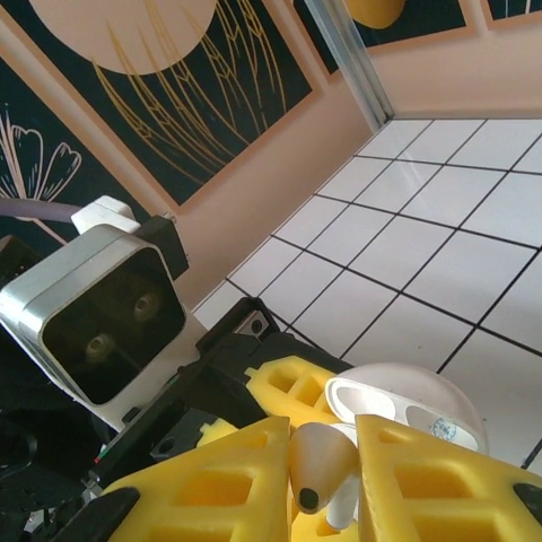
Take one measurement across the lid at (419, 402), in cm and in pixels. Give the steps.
Actual span ≈ 4.2 cm
Endpoints: (326, 382), (478, 415)
Apparent span = √((478 - 326)² + (415 - 382)²) = 156 px
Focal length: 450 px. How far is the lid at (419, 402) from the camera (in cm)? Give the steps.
Depth = focal length × actual span / apparent span = 450 × 4.2 / 156 = 12.1 cm
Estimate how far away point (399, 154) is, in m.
0.686
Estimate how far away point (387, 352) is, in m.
0.429
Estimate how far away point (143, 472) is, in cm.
6.8
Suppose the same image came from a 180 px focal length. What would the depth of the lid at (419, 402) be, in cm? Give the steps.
Depth = focal length × actual span / apparent span = 180 × 4.2 / 156 = 4.8 cm
